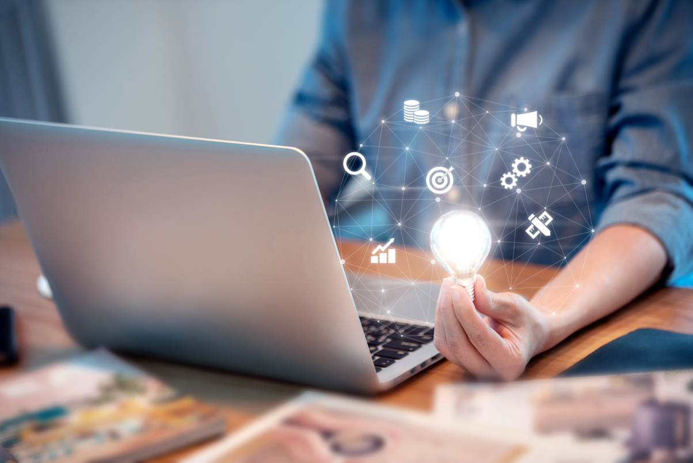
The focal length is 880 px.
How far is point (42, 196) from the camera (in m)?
0.867
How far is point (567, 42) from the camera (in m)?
1.190
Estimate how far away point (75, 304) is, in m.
0.921
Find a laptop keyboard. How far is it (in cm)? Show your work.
Location: (393, 340)
Opposite edges: (368, 341), (432, 337)
Size in pixels = √((432 - 368)² + (341 - 337)²) = 64 px
Real size ≈ 6.5 cm
Depth = focal length · real size / size in pixels = 880 · 6.5 / 64 = 89.4 cm
